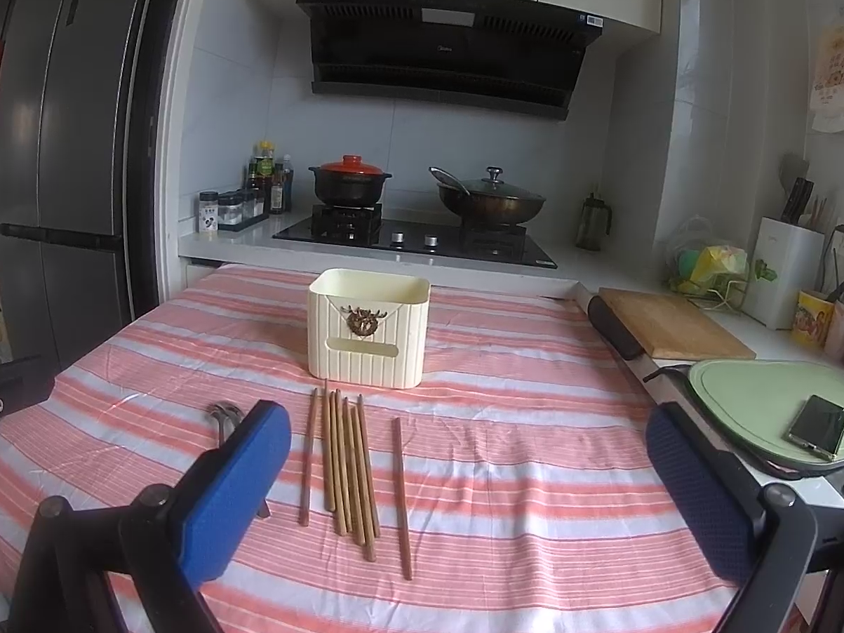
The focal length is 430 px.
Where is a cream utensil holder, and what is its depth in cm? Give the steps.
Location: (367, 320)
Endpoints: (308, 323), (425, 333)
Span in the image = √((425 - 308)² + (333 - 323)²) = 117 px
True span ≈ 15.6 cm
Distance = focal length × true span / span in the image = 430 × 15.6 / 117 = 57.3 cm
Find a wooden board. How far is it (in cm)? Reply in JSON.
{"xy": [671, 329], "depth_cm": 69.4}
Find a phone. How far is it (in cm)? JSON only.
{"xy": [819, 424], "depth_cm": 38.5}
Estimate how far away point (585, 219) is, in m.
1.445
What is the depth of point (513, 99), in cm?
135.5
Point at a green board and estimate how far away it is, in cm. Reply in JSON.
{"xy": [753, 398], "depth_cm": 47.0}
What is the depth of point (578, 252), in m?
1.368
